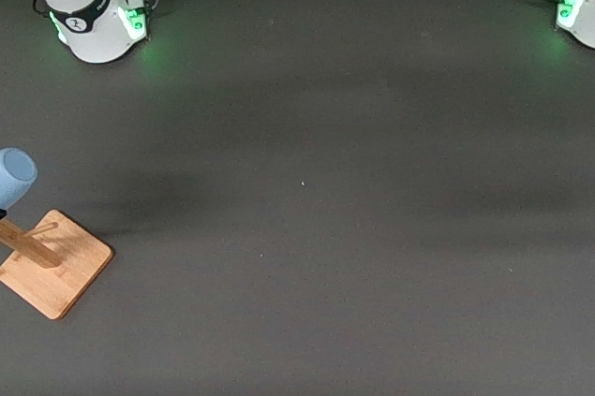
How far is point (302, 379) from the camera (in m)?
1.026
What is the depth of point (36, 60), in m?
1.274
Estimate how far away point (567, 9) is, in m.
1.234
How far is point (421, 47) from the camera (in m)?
1.242
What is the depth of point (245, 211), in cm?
114.0
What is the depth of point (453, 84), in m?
1.214
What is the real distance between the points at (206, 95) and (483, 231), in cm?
60.8
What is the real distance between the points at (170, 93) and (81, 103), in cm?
18.1
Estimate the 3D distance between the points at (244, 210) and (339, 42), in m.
0.404
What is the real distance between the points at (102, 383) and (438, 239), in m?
0.632
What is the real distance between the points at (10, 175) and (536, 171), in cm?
86.6
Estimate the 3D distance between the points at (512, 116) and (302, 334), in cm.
58.0
